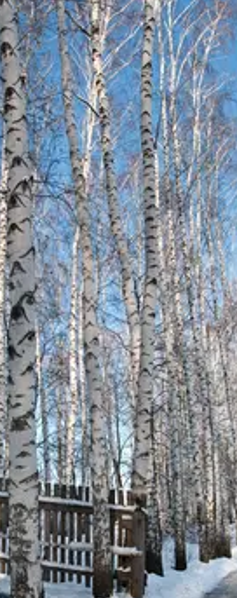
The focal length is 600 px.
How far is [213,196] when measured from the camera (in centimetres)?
2060

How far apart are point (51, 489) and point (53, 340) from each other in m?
16.2

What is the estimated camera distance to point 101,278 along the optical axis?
20621mm

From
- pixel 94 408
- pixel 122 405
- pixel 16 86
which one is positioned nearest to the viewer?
pixel 16 86

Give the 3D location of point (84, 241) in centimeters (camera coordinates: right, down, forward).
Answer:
(-48, -80, 878)

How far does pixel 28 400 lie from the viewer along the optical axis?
5785mm

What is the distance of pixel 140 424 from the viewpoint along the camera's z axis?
363 inches

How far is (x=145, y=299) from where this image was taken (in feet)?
31.0

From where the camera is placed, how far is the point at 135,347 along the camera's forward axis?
12.1 m

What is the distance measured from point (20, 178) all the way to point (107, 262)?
13428mm

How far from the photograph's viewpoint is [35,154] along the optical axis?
47.7ft

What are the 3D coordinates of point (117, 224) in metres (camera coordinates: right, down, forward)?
(-0.01, -1.30, 10.87)

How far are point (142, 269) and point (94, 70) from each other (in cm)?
864

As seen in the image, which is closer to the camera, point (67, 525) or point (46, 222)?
point (67, 525)

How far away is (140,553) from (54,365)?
18.3 m

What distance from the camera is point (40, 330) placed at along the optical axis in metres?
22.4

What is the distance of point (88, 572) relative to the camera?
26.2 feet

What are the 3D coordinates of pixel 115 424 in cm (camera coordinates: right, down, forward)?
(-17, 762, 3600)

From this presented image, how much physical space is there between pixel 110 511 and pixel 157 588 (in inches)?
81.0

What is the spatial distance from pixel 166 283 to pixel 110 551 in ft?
32.1

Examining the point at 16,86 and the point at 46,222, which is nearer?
the point at 16,86

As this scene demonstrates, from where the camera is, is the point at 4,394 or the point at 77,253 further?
the point at 77,253

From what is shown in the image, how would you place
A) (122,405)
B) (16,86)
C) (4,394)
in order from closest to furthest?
(16,86)
(4,394)
(122,405)
